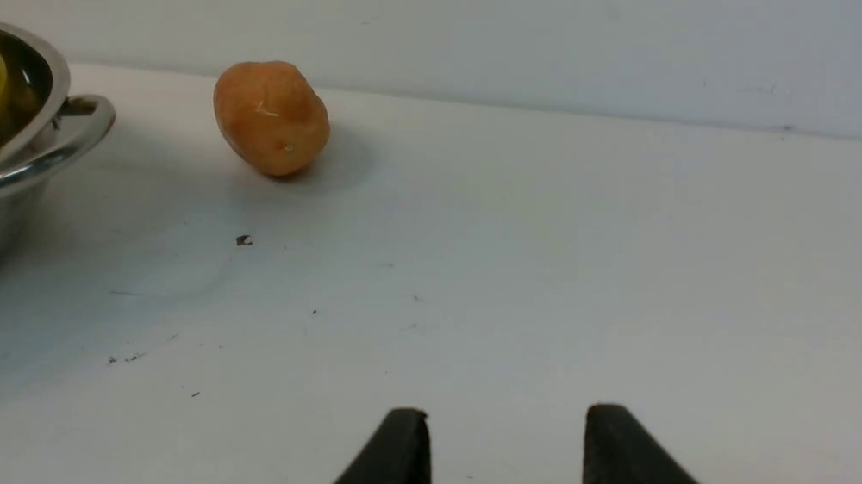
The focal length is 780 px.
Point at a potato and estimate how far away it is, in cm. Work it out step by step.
Pixel: (272, 117)
Opposite edges: (233, 65), (308, 167)
Apparent size = sqrt((308 - 233)^2 + (167 - 65)^2) = 127 px
True size: about 7.4 cm
Depth = focal length * true size / apparent size = 780 * 7.4 / 127 = 45.4 cm
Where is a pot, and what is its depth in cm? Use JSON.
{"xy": [18, 170], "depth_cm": 31.5}
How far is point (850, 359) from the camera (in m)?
0.370
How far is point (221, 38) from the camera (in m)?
0.576
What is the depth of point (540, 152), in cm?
52.1
